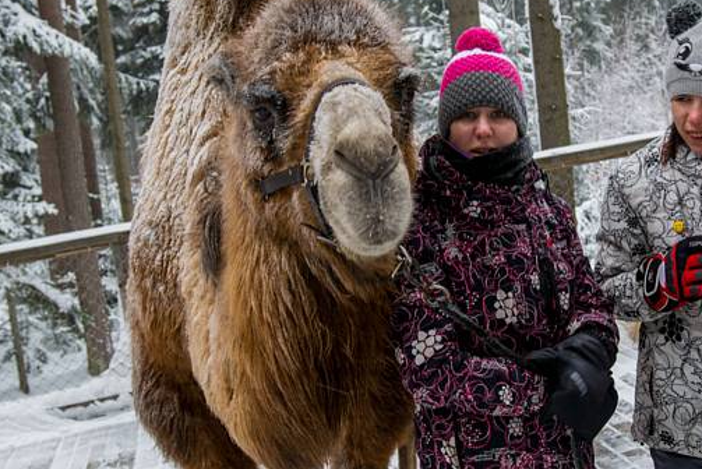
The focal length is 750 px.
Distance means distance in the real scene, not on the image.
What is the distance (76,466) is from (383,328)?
11.4 feet

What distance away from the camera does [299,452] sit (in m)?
2.46

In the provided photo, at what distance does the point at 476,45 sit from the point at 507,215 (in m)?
0.53

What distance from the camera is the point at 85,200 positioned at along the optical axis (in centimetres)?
1176

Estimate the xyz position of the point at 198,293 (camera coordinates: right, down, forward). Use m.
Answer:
(-0.52, 0.20, 2.65)

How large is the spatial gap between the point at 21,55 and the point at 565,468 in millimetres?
12468

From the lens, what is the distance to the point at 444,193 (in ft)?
6.82

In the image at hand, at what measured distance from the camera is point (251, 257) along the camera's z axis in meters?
2.31

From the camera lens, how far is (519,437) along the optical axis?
1973 millimetres

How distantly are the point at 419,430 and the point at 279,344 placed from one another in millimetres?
486

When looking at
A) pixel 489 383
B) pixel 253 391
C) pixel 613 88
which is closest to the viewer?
pixel 489 383

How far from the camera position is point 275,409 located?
7.73ft

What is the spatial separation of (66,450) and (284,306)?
3741 mm

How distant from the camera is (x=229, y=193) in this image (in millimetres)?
2495

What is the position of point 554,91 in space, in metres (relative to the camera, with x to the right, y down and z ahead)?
(2.00, -1.40, 7.20)

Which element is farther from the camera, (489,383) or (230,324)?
(230,324)

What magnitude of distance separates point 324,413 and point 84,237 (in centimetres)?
348

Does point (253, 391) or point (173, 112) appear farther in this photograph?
point (173, 112)

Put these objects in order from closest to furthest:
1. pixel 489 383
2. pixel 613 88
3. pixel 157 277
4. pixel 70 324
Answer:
pixel 489 383, pixel 157 277, pixel 70 324, pixel 613 88

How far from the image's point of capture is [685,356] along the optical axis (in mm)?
2042

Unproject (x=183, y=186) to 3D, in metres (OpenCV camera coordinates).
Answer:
(-0.67, -0.20, 3.11)

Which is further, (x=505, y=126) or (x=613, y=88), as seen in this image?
(x=613, y=88)

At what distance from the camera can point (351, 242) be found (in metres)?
1.77
